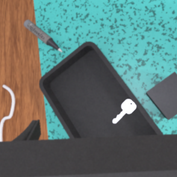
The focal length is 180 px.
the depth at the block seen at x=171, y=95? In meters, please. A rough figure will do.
0.26
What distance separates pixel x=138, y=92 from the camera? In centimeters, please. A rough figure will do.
32
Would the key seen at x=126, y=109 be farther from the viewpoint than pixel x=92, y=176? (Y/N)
Y
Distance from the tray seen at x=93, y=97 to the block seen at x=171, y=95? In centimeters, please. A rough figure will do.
13
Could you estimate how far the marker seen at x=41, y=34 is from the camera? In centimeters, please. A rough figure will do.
36
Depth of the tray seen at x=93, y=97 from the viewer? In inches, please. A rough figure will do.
13
